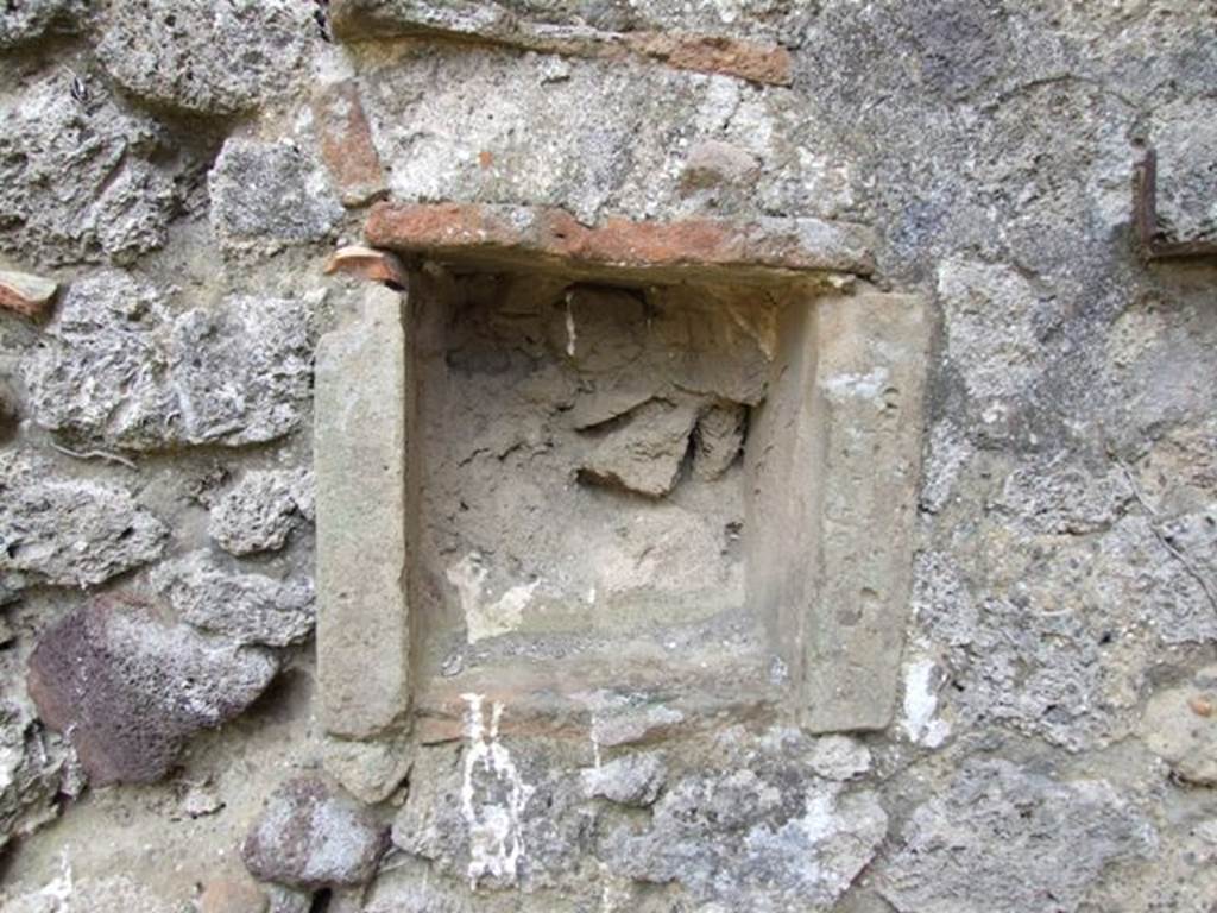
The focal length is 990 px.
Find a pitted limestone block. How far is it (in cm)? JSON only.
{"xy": [364, 521], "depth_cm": 79.6}
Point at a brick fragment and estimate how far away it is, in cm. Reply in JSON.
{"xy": [717, 55], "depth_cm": 79.5}
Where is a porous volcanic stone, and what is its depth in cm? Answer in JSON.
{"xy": [139, 687], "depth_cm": 81.5}
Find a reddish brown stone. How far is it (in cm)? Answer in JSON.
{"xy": [617, 240], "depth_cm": 79.1}
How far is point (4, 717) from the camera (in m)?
0.822
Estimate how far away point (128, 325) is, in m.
0.795
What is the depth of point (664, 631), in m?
0.945
